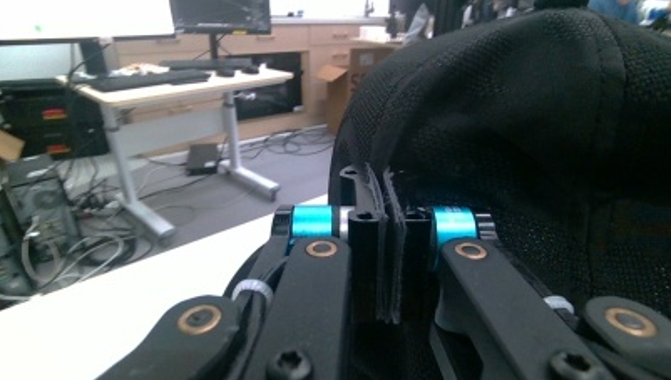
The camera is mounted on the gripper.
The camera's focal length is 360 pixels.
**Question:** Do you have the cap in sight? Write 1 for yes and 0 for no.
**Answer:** 1

